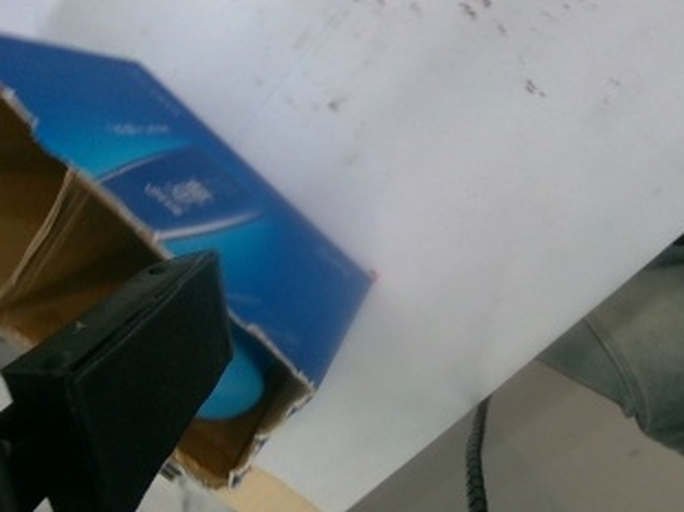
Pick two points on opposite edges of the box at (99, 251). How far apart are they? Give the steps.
Actual size ~ 18.3 cm
Endpoints: (32, 344), (197, 119)
Apparent size = sqrt((197 - 32)**2 + (344 - 119)**2) = 279 px
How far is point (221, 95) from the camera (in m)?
0.358
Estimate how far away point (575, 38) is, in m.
0.329
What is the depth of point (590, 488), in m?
1.215
